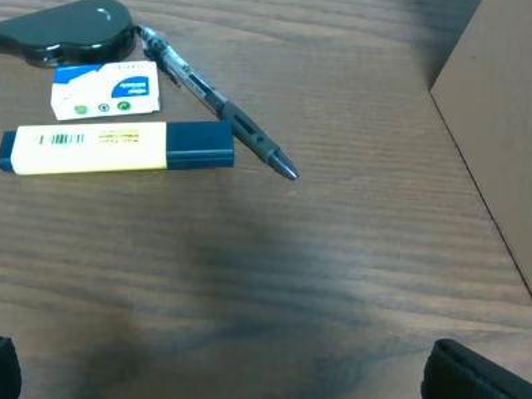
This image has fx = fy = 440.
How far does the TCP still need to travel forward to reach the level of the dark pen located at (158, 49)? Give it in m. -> 0.204 metres
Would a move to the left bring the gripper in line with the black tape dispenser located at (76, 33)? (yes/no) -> yes
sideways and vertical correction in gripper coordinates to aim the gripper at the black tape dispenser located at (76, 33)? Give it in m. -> 0.081 metres to the left; 0.050 metres up
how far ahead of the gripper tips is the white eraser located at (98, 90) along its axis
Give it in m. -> 0.165 metres
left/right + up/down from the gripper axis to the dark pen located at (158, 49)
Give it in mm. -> 35 millimetres to the left; 41 millimetres up
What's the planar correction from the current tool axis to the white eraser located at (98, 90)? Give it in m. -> 0.063 metres to the left; 0.025 metres up
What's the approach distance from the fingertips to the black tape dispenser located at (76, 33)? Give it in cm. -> 20.0 centimetres
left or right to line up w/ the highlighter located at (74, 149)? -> left
